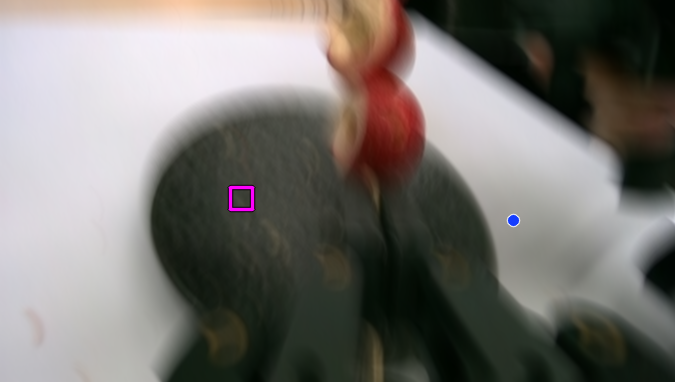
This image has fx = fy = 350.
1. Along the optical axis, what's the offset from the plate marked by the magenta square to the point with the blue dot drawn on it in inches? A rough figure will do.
About 3 in.
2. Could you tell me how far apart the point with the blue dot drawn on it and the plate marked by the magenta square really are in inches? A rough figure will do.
Roughly 9 in.
